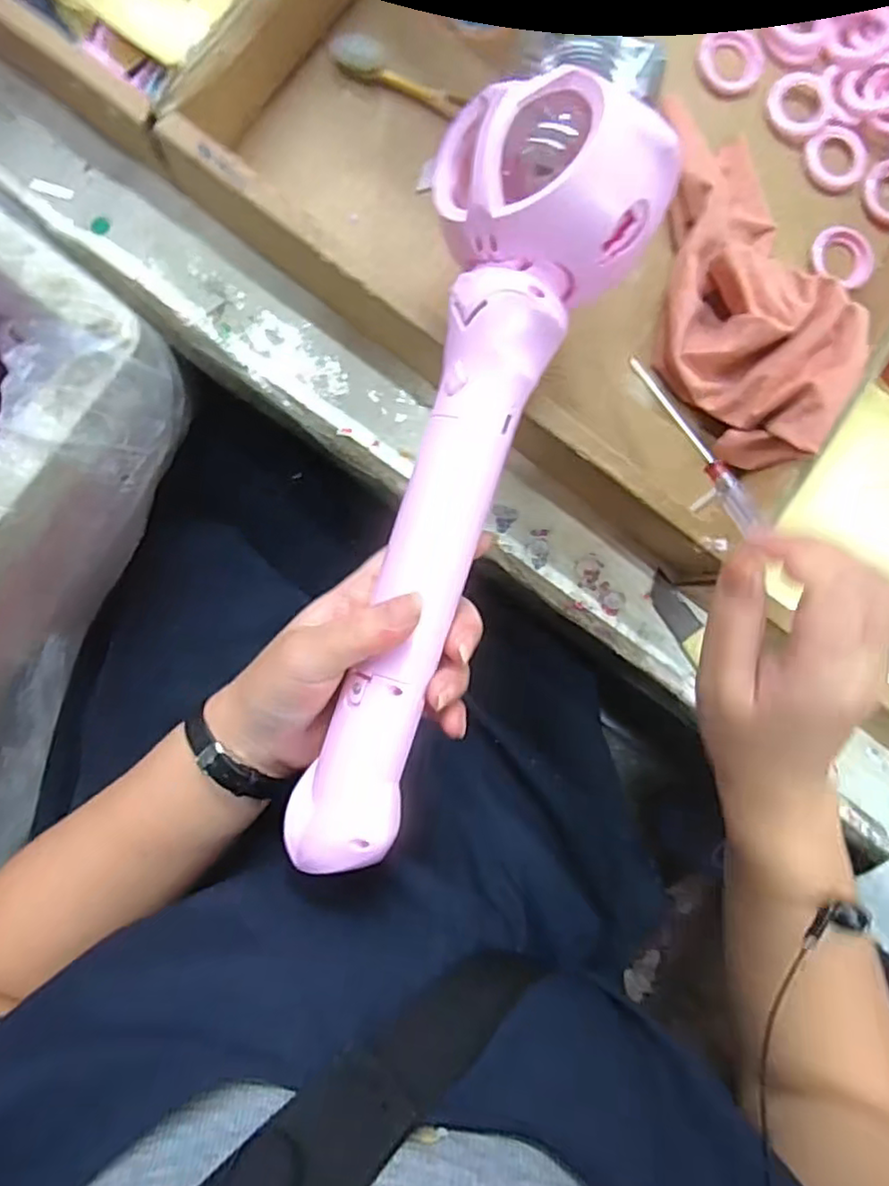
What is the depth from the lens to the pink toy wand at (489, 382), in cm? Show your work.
Edges: (611, 81), (285, 845)
True size parallel to the image plane ≈ 34.9 cm
Size in pixels = √((611 − 285)² + (845 − 81)²) = 831 px
Focal length ≈ 650 px
Depth = focal length × true size ÷ size in pixels = 650 × 34.9 ÷ 831 = 27.3 cm
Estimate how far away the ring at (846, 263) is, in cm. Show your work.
Edges: (813, 241), (873, 272)
True size parallel to the image plane ≈ 4.0 cm
Size in pixels = √((873 − 813)² + (272 − 241)²) = 68 px
Depth = focal length × true size ÷ size in pixels = 650 × 4.0 ÷ 68 = 38.2 cm
